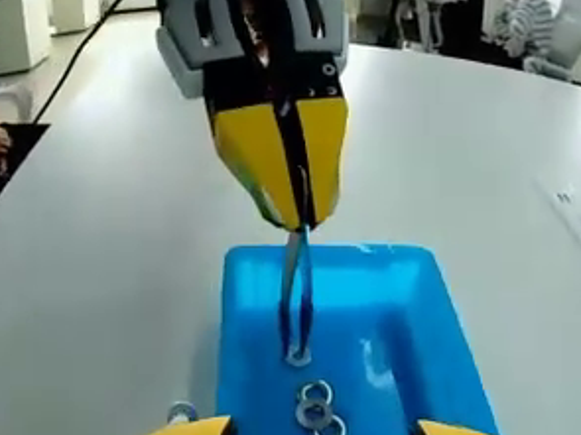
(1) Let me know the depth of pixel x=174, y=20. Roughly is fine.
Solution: ~15 cm
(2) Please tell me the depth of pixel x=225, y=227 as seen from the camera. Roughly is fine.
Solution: ~32 cm
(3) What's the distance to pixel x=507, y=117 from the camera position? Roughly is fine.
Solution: ~56 cm
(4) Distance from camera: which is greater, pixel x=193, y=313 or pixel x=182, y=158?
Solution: pixel x=182, y=158
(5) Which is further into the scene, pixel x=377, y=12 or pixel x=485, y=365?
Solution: pixel x=377, y=12
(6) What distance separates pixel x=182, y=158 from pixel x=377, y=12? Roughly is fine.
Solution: ~255 cm
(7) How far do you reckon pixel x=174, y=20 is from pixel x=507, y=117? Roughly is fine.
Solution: ~56 cm
